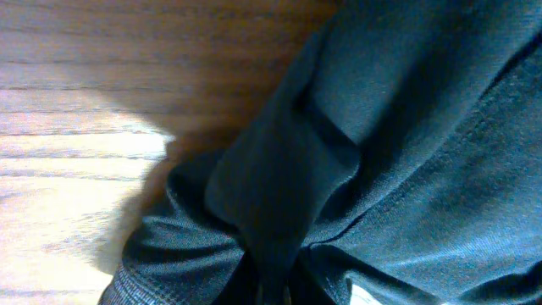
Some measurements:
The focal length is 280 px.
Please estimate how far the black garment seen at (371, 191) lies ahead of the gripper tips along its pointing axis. 0.6 centimeters
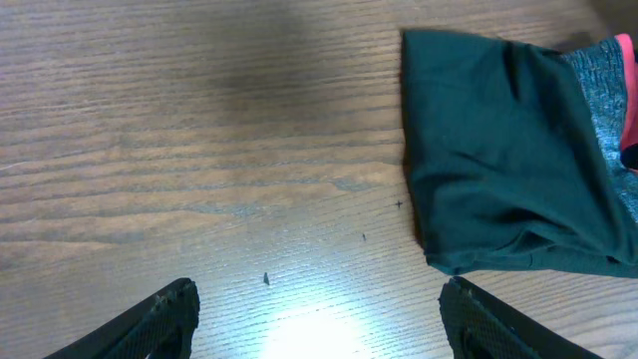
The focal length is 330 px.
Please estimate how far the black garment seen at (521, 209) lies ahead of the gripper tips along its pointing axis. 14.9 centimeters
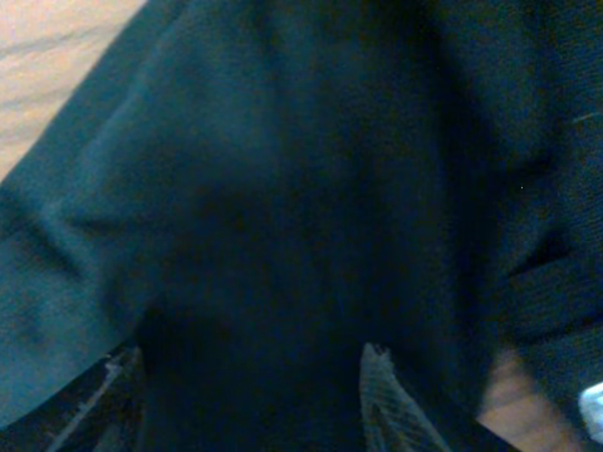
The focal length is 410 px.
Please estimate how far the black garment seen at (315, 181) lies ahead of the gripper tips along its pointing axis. 3.2 centimeters
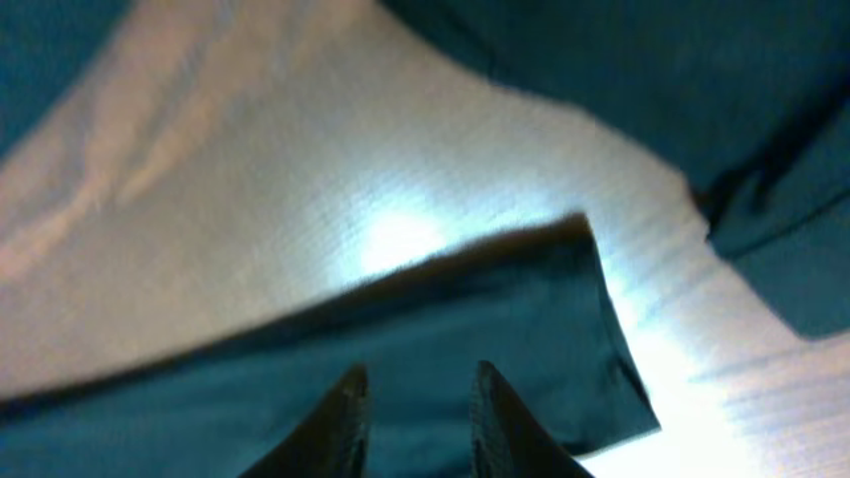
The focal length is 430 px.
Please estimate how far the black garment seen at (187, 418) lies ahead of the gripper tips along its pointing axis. 10.4 centimeters
